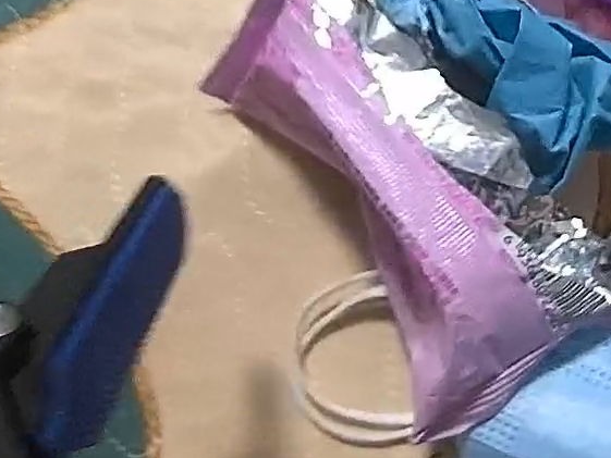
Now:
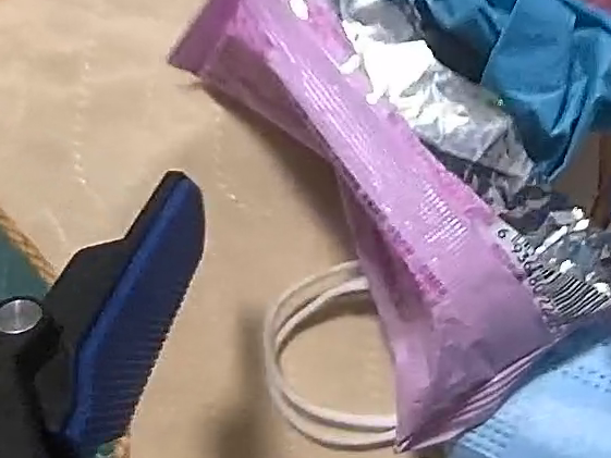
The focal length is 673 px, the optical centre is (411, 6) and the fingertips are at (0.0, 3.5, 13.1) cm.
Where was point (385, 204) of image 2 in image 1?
[402, 213]
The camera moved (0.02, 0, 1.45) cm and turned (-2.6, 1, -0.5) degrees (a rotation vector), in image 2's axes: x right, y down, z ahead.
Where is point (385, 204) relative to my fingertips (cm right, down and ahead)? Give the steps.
Match in image 1: (402, 213)
Lens distortion: small
Corrected for the turn = (402, 213) rotated by (2.6, -1, 0.5) degrees = (389, 180)
Disparity in y = 180 - 204 = -24 px
Pixels from centre = 180 - 6 = 174 px
Depth = (focal length * move down - pixels from centre * move ahead) / disparity = (673 * 0 - 174 * 1.45) / (-24) = (0 - 252.3) / (-24) = -252.3 / (-24) = 10.5 cm
Right of the camera = (x - centre x) * depth / focal length = (385 - 411) * 10.5 / 673 = -0.4 cm
Down from the camera = (y - centre y) * depth / focal length = (204 - 6) * 10.5 / 673 = 3.1 cm
From the fingertips = (right, down, depth) - fingertips = (-0.4, 3.1, 10.5) - (0.0, 3.5, 13.1) = (-0.4, -0.4, -2.6) cm
Between the fingers? yes
